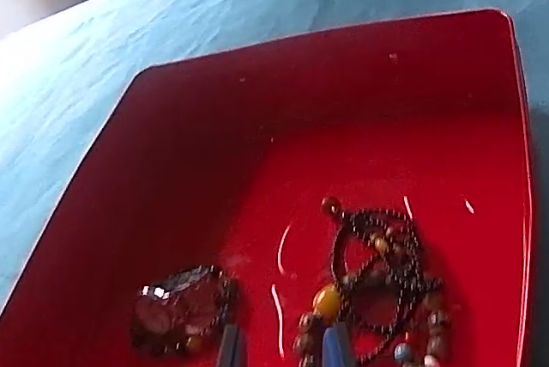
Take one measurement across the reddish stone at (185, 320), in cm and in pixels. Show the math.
Real span ≈ 4.9 cm
Opposite edges: (184, 270), (186, 356)
Span in pixels = √((186 - 184)² + (356 - 270)²) = 86 px
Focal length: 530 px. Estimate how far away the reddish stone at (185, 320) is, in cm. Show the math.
Depth = focal length · real span / span in pixels = 530 · 4.9 / 86 = 30.2 cm
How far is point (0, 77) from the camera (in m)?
0.738
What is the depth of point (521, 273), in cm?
23.1
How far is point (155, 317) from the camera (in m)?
0.288
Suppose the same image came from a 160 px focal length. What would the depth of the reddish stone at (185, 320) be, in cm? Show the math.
Depth = focal length · real span / span in pixels = 160 · 4.9 / 86 = 9.1 cm
